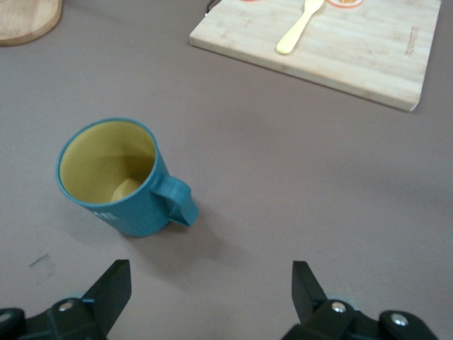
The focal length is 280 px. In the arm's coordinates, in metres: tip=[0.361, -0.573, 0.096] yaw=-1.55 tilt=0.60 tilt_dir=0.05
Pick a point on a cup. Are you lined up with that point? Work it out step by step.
Cup: pixel (112, 171)
Going straight down, the gripper lands at: (221, 294)
Gap right in the image ≈ -0.110 m
Gap up in the image ≈ 0.114 m
Image right, in the arm's axes = (cos(yaw), sin(yaw)) = (cos(-1.55), sin(-1.55)) = (0.021, -1.000)
Image up, in the arm's axes = (-sin(yaw), cos(yaw)) = (1.000, 0.021)
Move = gap right * image right + gap up * image up = -0.110 * (0.021, -1.000) + 0.114 * (1.000, 0.021) = (0.112, 0.112) m
Goal = tip + move = (0.361, -0.573) + (0.112, 0.112) = (0.473, -0.461) m
Length of the move = sqrt(0.112^2 + 0.112^2) = 0.158 m
Lined up (within 0.02 m)? 0.158 >= 0.02, so no
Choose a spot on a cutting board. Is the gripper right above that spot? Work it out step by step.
Cutting board: pixel (365, 51)
Going straight down, the gripper lands at: (221, 294)
Gap right in the image ≈ 0.206 m
Gap up in the image ≈ 0.309 m
Image right, in the arm's axes = (cos(yaw), sin(yaw)) = (cos(-1.55), sin(-1.55)) = (0.021, -1.000)
Image up, in the arm's axes = (-sin(yaw), cos(yaw)) = (1.000, 0.021)
Move = gap right * image right + gap up * image up = 0.206 * (0.021, -1.000) + 0.309 * (1.000, 0.021) = (0.313, -0.200) m
Goal = tip + move = (0.361, -0.573) + (0.313, -0.200) = (0.674, -0.773) m
Length of the move = sqrt(0.313^2 + (-0.200)^2) = 0.371 m
Lined up (within 0.02 m)? 0.371 >= 0.02, so no
